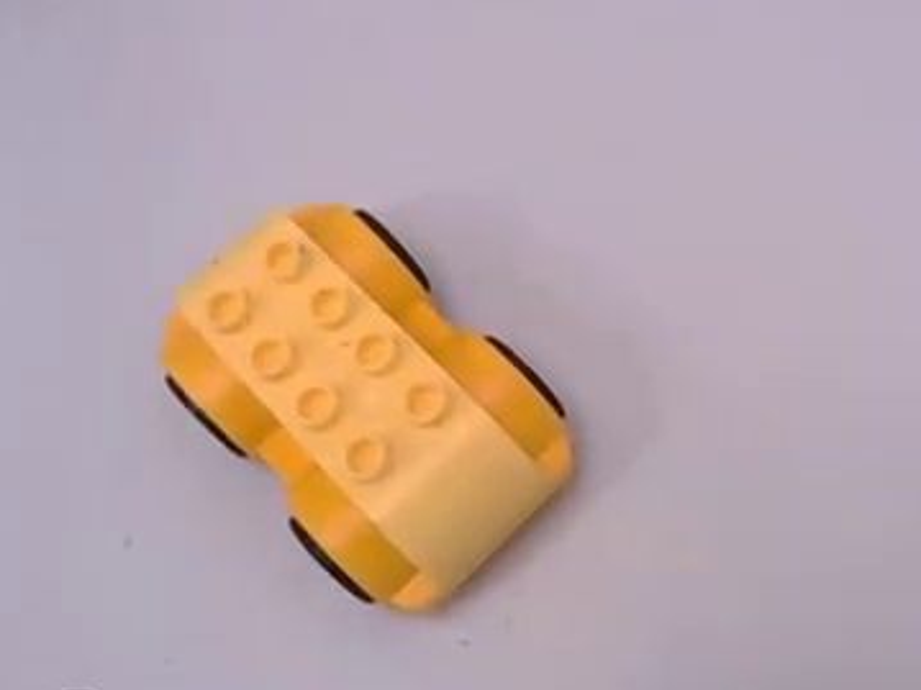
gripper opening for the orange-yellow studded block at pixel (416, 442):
0.049 m
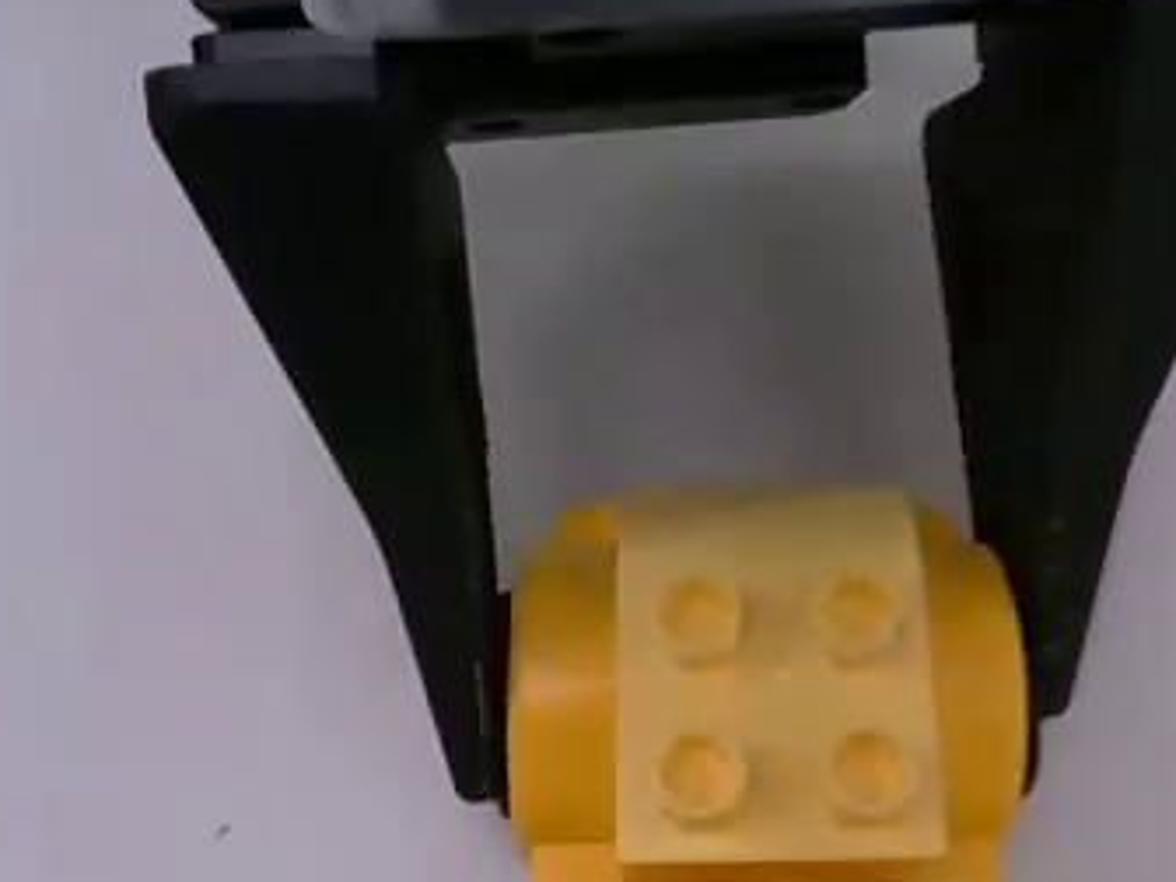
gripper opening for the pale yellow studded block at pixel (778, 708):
0.031 m
